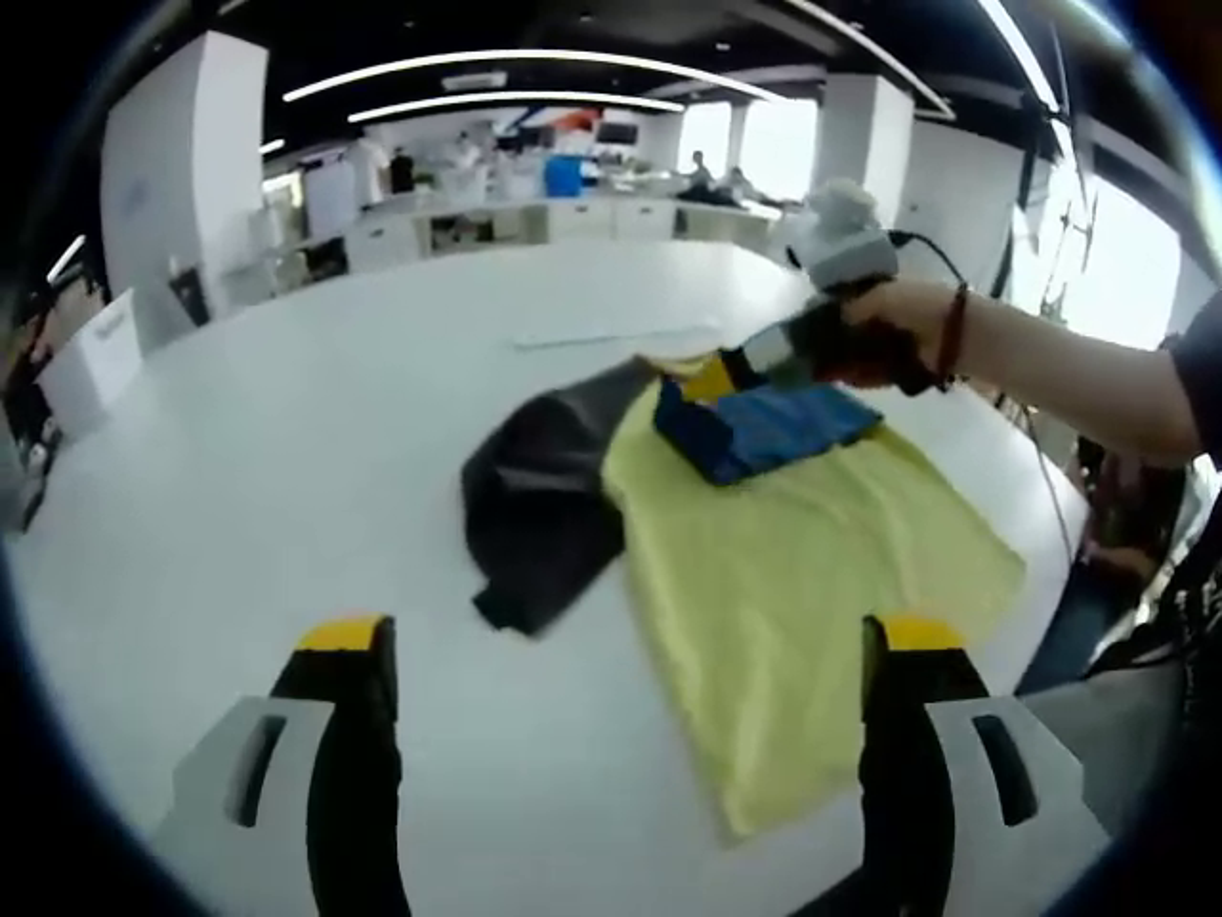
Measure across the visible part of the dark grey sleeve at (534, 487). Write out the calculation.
Real span: about 10.8 cm
Endpoints: (460, 474), (607, 500)
Span in pixels = sqrt((607 - 460)^2 + (500 - 474)^2) = 149 px
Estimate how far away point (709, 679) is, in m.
0.195
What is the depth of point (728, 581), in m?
0.245
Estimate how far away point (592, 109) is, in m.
4.866
